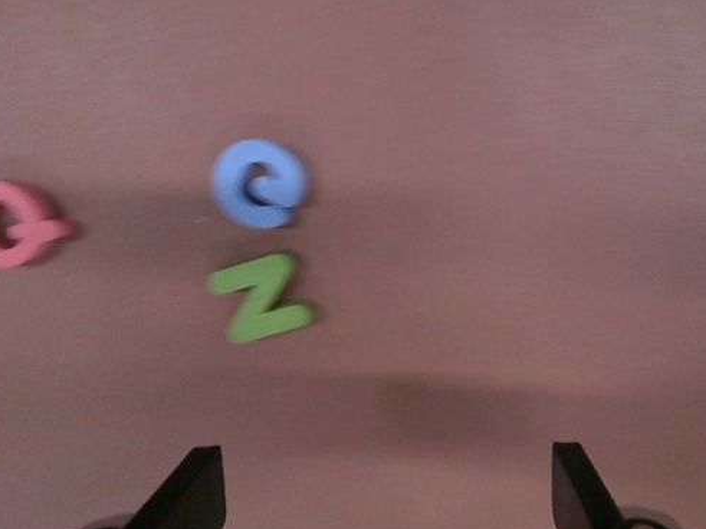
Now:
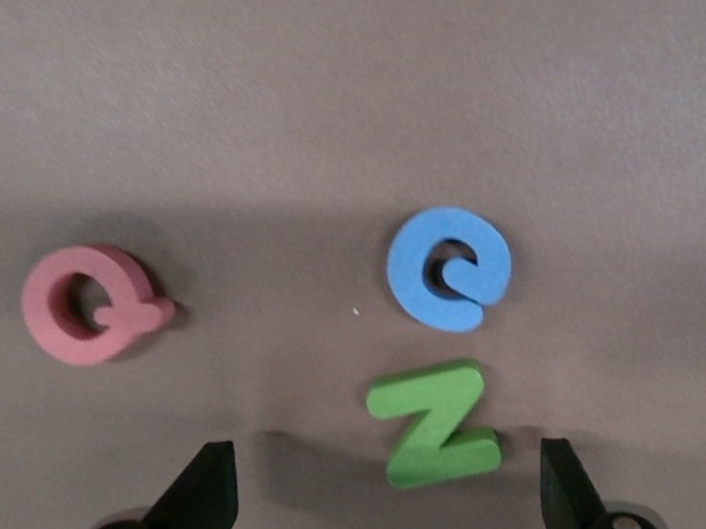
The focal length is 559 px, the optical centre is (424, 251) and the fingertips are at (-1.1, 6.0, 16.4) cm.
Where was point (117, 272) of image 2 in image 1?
[24, 199]
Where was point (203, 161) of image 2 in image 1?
[77, 116]
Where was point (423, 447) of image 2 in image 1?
[251, 313]
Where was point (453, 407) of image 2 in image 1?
[272, 283]
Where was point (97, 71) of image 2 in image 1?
out of view
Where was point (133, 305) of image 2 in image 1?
[38, 222]
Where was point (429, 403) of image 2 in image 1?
[254, 281]
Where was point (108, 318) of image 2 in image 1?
[20, 232]
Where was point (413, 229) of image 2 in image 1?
[228, 156]
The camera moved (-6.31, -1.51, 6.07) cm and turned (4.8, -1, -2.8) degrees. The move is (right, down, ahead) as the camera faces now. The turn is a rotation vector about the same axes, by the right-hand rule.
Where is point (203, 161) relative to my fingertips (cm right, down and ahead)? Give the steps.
Same point in image 1: (77, 116)
Lens distortion: small
Without the rotation = (77, 116) rotated by (-4.8, 1, 2.8) degrees = (102, 150)
Parallax in x = 102 - 203 = -101 px
Pixels from centre = 102 - 424 = -322 px
Depth = (focal length * move right - pixels from centre * move ahead) / parallax = (559 * (-6.31) - (-322) * 6.07) / (-101) = (-3527.29 - (-1954.54)) / (-101) = -1572.75 / (-101) = 15.6 cm
Right of the camera = (x - centre x) * depth / focal length = (203 - 424) * 15.6 / 559 = -6.2 cm
Down from the camera = (y - centre y) * depth / focal length = (161 - 251) * 15.6 / 559 = -2.5 cm
Offset = (right, down, depth) - fingertips = (-6.2, -2.5, 15.6) - (-1.1, 6.0, 16.4) = (-5.1, -8.5, -0.8) cm
Is that point where the fingertips would close? no
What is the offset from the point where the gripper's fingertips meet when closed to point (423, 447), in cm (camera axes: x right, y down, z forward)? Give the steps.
Same point in image 1: (251, 313)
Lens distortion: small
Without the rotation = (251, 313) rotated by (-4.8, 1, 2.8) degrees = (256, 352)
Parallax in x = 256 - 423 = -167 px
Pixels from centre = 256 - 424 = -168 px
Depth = (focal length * move right - pixels from centre * move ahead) / parallax = (559 * (-6.31) - (-168) * 6.07) / (-167) = (-3527.29 - (-1019.76)) / (-167) = -2507.53 / (-167) = 15.0 cm
Right of the camera = (x - centre x) * depth / focal length = (423 - 424) * 15.0 / 559 = 0.0 cm
Down from the camera = (y - centre y) * depth / focal length = (447 - 251) * 15.0 / 559 = 5.3 cm
Offset = (right, down, depth) - fingertips = (0.0, 5.3, 15.0) - (-1.1, 6.0, 16.4) = (1.1, -0.7, -1.4) cm
Is that point where the fingertips would close? yes
